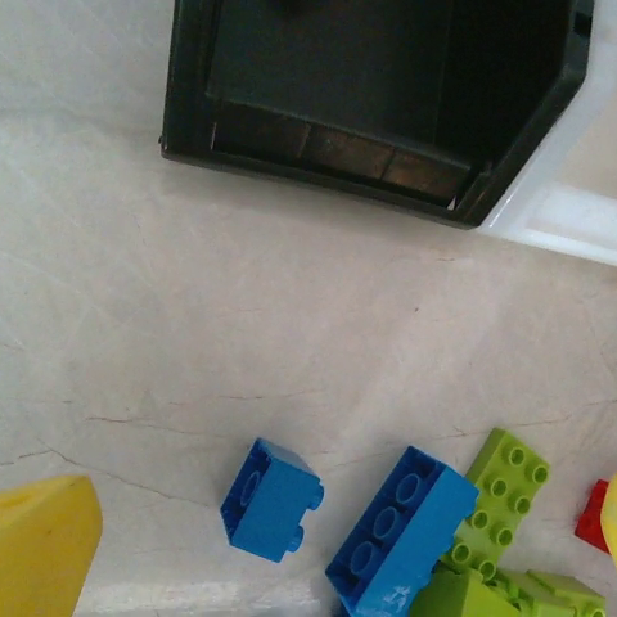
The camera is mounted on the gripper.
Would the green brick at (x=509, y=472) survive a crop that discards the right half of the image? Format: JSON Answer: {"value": "no"}
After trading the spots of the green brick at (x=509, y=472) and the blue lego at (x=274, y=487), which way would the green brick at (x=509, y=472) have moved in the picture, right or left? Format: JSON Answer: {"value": "left"}
